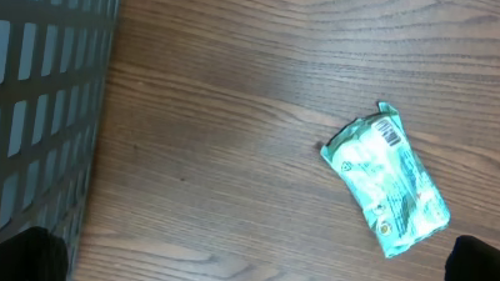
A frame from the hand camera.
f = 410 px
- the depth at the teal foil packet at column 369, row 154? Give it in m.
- 0.357 metres from the camera.
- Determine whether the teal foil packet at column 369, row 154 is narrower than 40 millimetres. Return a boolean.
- False
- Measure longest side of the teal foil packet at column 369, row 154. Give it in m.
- Somewhere around 0.117 metres.
